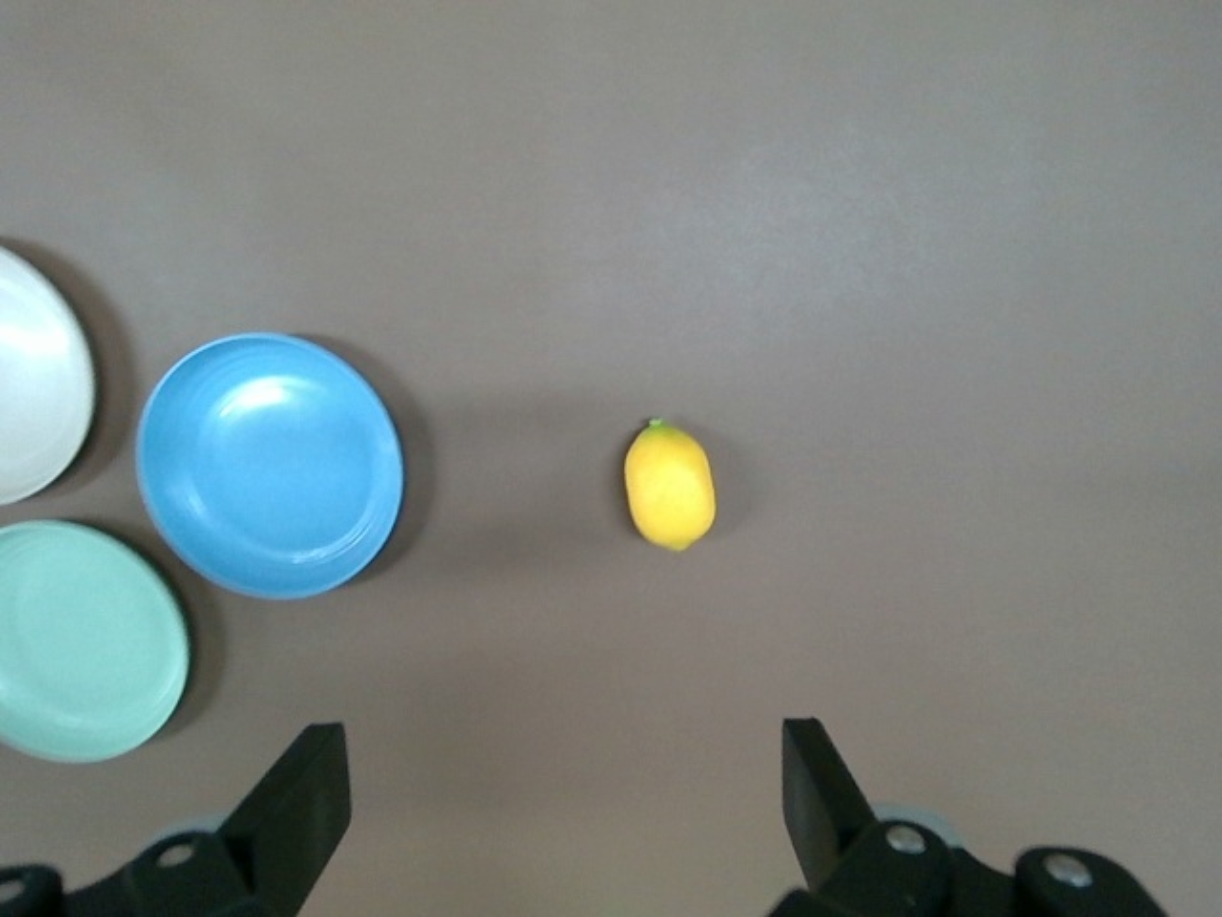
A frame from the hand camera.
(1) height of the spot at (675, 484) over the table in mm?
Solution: 60 millimetres.
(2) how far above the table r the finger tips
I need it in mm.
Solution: 397 millimetres.
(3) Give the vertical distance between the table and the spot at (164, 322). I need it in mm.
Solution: 0 millimetres.
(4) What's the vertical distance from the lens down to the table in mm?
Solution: 546 millimetres.
